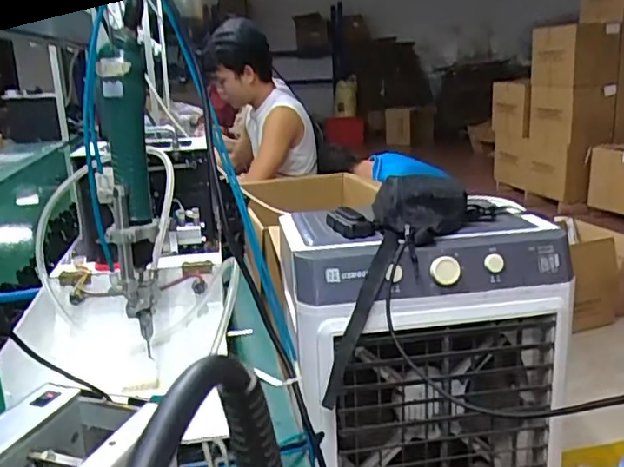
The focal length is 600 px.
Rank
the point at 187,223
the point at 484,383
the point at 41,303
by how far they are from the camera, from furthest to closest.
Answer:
1. the point at 484,383
2. the point at 187,223
3. the point at 41,303

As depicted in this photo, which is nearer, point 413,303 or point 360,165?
point 413,303

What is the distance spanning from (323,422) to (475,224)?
1.245ft

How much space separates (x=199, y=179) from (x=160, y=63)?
6.631ft

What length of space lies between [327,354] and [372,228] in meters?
0.197

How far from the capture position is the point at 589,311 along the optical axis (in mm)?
2344

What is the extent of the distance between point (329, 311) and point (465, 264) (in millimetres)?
201

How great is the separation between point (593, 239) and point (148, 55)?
1920 millimetres

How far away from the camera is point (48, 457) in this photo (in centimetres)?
42.6

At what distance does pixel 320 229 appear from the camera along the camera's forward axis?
0.917 metres

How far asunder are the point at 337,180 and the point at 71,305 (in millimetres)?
1016

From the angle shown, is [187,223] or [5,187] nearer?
[187,223]

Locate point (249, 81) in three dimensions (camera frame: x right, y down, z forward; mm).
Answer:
(-166, -407, 1594)

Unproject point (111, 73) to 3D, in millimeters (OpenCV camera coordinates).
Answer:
(-180, -144, 537)

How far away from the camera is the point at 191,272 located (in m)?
0.744

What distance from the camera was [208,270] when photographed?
0.746 m

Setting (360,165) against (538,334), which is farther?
(360,165)

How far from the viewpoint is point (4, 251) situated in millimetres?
2007

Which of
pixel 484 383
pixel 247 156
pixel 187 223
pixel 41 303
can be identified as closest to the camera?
pixel 41 303

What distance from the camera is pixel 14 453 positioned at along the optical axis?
42.0 cm

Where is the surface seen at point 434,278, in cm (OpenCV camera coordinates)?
(17.1, 6.2, 82.8)

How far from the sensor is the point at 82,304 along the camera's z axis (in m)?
0.718

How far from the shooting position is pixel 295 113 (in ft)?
5.146
